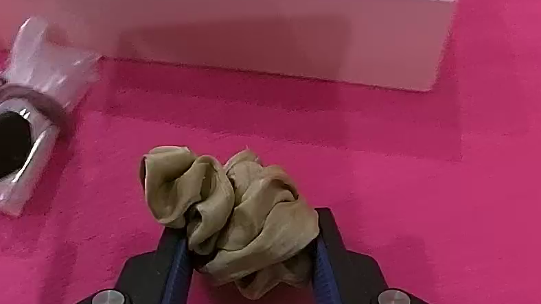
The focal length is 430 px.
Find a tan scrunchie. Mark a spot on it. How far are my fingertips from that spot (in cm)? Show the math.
Where the fingertips would meet: at (248, 236), depth ≈ 12.9 cm
Tan scrunchie: at (266, 231), depth ≈ 10.0 cm
Forward = object depth − fingertip depth = 10.0 − 12.9 = -2.9 cm
Right of the fingertips ≈ 0.4 cm
Down from the fingertips ≈ -0.9 cm
Total distance = √(forward² + right² + down²) = √((-2.9)² + 0.4² + (-0.9)²) = 3.1 cm
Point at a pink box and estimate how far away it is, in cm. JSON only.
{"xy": [384, 36], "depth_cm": 13.9}
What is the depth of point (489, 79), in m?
0.16
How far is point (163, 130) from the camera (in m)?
0.16
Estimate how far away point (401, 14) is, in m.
0.13
